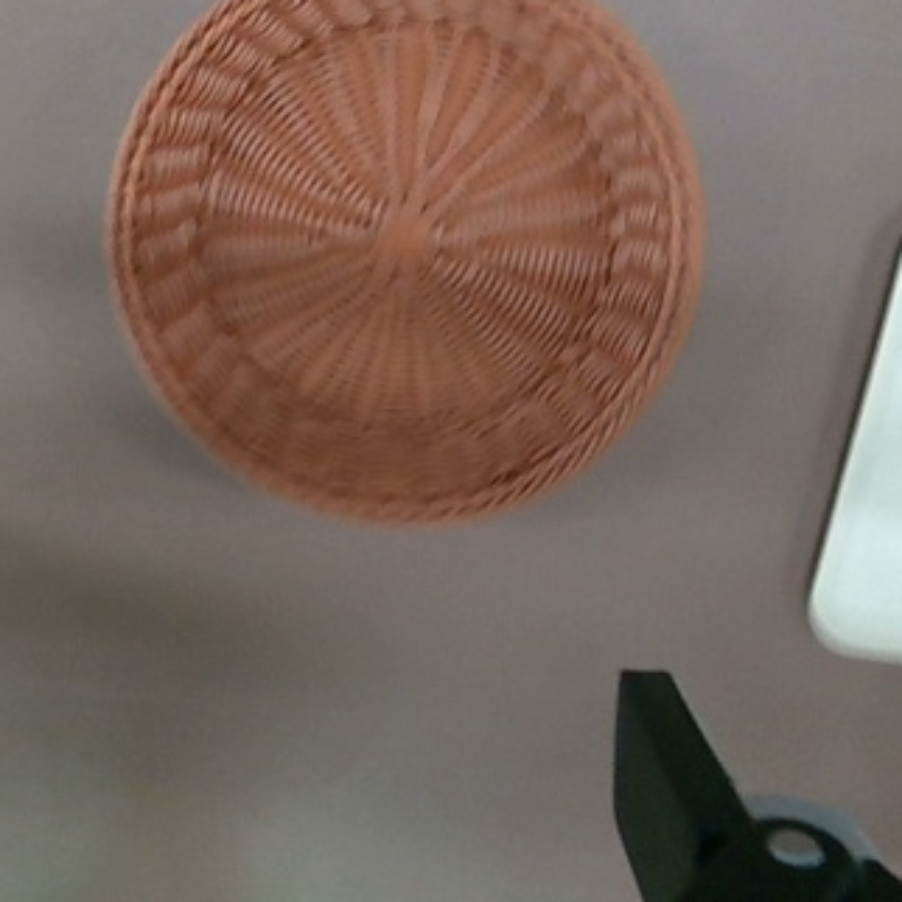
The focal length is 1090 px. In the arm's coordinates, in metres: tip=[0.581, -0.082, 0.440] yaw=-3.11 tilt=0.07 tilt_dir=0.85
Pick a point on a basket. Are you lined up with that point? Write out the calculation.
Basket: pixel (407, 228)
Where the gripper would land: (394, 267)
Offset right in the picture ≈ 0.007 m
Offset up in the picture ≈ 0.022 m
Picture right, in the arm's axes = (cos(yaw), sin(yaw)) = (cos(-3.11), sin(-3.11)) = (-1.000, -0.032)
Picture up, in the arm's axes = (-sin(yaw), cos(yaw)) = (0.032, -1.000)
Move = offset right * picture right + offset up * picture up = 0.007 * (-1.000, -0.032) + 0.022 * (0.032, -1.000) = (-0.006, -0.022) m
New position = tip + move = (0.581, -0.082) + (-0.006, -0.022) = (0.575, -0.104) m
Length of the move = sqrt((-0.006)^2 + (-0.022)^2) = 0.023 m
Lined up (within 0.02 m)? 0.023 >= 0.02, so no
